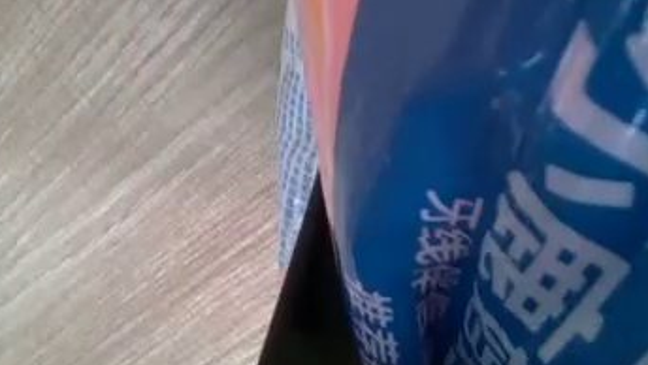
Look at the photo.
> How far away does the surface at <80, 183> sit from the point where this was shot? Tell me briefly.
The z-distance from the camera to the surface at <80, 183> is 22.2 centimetres.
> how far between the surface at <136, 221> and the surface at <193, 318>
Tell me briefly.
Between the surface at <136, 221> and the surface at <193, 318>, the distance is 4.3 centimetres.
> Is the surface at <193, 318> nearer to the point the photo was taken from than the surface at <210, 110>? Yes or no?
No.
